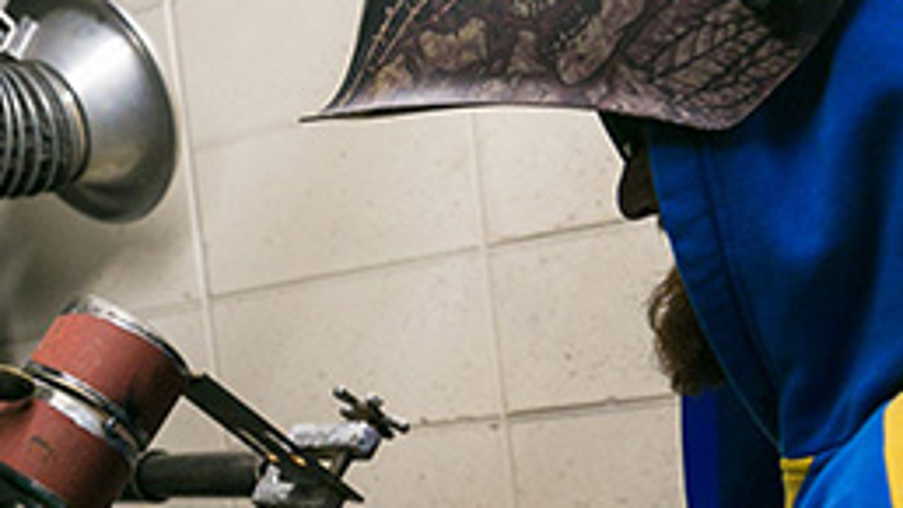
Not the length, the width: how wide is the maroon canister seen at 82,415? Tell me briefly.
roughly 0.4 ft
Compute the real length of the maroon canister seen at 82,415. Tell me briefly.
Best guess, 0.6 ft.
